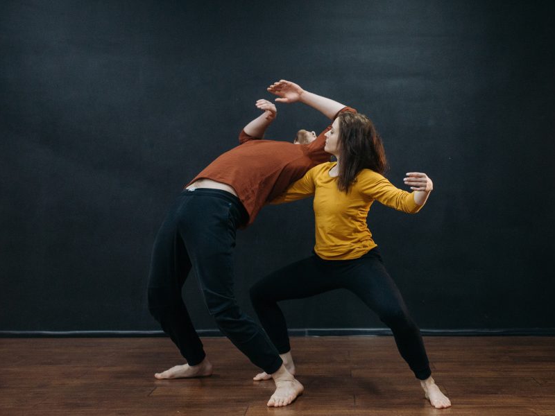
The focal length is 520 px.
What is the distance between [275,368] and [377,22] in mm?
2367

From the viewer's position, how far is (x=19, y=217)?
3501mm

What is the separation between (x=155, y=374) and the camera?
247cm

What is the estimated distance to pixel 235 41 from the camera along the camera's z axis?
345 centimetres

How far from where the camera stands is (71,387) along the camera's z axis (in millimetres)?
2331

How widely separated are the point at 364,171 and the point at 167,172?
1662 millimetres

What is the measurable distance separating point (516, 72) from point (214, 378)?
8.66 ft

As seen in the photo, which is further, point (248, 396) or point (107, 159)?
point (107, 159)

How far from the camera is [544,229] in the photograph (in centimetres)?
329

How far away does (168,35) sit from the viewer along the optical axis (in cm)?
347

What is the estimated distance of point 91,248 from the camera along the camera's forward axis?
348 cm

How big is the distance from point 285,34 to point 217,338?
2.02 m

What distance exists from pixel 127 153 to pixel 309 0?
1.56m

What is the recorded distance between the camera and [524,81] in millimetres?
3324

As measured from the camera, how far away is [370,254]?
2.24 meters

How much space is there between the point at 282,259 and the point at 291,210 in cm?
32

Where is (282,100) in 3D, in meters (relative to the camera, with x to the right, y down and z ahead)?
(0.02, -0.51, 2.46)

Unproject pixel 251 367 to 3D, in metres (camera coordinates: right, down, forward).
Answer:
(-0.13, 0.80, 2.64)

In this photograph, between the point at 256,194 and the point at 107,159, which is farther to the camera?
the point at 107,159

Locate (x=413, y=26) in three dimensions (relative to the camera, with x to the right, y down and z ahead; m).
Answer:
(0.89, -1.19, 3.39)
